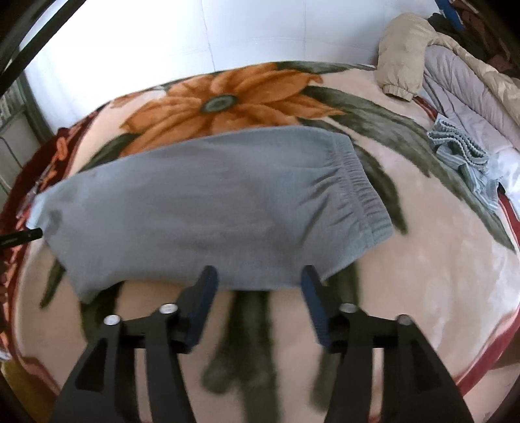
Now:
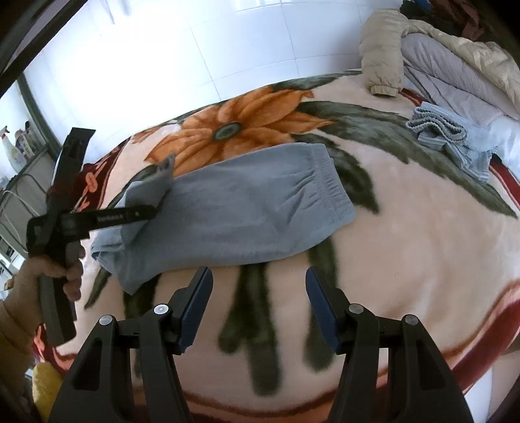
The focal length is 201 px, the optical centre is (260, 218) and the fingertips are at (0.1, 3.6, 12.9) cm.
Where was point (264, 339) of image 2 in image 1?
[262, 381]
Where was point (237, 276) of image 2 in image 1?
[228, 304]
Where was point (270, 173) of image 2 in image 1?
[277, 161]
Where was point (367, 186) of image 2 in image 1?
[394, 198]
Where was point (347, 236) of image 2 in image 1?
[373, 260]
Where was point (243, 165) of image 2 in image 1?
[239, 145]
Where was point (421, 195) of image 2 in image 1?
[445, 219]
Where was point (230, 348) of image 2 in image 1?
[219, 389]
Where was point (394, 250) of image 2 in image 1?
[418, 281]
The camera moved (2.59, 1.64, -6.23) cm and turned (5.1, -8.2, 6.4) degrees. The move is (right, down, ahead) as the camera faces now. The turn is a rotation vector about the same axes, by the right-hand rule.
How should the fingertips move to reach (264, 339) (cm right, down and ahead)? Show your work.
Same point in image 1: (262, 381)
Lens distortion: too large to triangulate
Depth by eye: about 15.8 cm
Right of the camera: about 0.3 cm
Down from the camera: about 10.9 cm
From the fingertips = (right, down, depth) - fingertips = (0.3, 10.9, 15.8) - (0.1, 3.6, 12.9) = (0.2, 7.3, 2.9) cm
Is that point where the fingertips would close? no
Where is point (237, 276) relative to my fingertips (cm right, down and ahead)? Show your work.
Same point in image 1: (228, 304)
Lens distortion: small
Without the rotation = (228, 304) rotated by (-5.1, 8.2, -6.4) degrees = (267, 327)
Shift in y = 327 - 276 = 51 px
Pixels from centre = 327 - 218 = 109 px
Depth = (focal length * move down - pixels from centre * move ahead) / shift = (201 * 1.64 - 109 * (-6.23)) / 51 = (329.64 - (-679.07)) / 51 = 1008.71 / 51 = 19.8 cm
Right of the camera: about -2.4 cm
Down from the camera: about 5.9 cm
From the fingertips = (right, down, depth) - fingertips = (-2.4, 5.9, 19.8) - (0.1, 3.6, 12.9) = (-2.5, 2.3, 6.9) cm
Is that point where the fingertips would close? no
